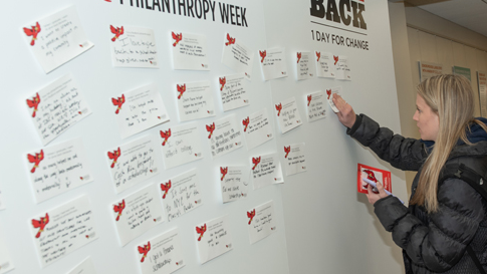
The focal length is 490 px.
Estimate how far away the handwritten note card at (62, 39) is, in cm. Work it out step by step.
Edges: (31, 51), (82, 26)
Actual size ~ 11.7 cm
Size in the image = sqrt((82 - 31)**2 + (51 - 26)**2) = 57 px
Distance = focal length * actual size / size in the image = 490 * 11.7 / 57 = 100.6 cm
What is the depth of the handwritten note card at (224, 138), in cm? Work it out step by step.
Edges: (208, 141), (240, 129)
Actual size ~ 10.4 cm
Size in the image = sqrt((240 - 208)**2 + (141 - 129)**2) = 34 px
Distance = focal length * actual size / size in the image = 490 * 10.4 / 34 = 149.9 cm
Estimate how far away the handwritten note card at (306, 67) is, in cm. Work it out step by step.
Edges: (305, 51), (306, 79)
Actual size ~ 10.7 cm
Size in the image = sqrt((306 - 305)**2 + (79 - 51)**2) = 28 px
Distance = focal length * actual size / size in the image = 490 * 10.7 / 28 = 187.2 cm
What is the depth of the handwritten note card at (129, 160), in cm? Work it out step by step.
Edges: (110, 171), (157, 154)
Actual size ~ 11.8 cm
Size in the image = sqrt((157 - 110)**2 + (171 - 154)**2) = 50 px
Distance = focal length * actual size / size in the image = 490 * 11.8 / 50 = 115.6 cm
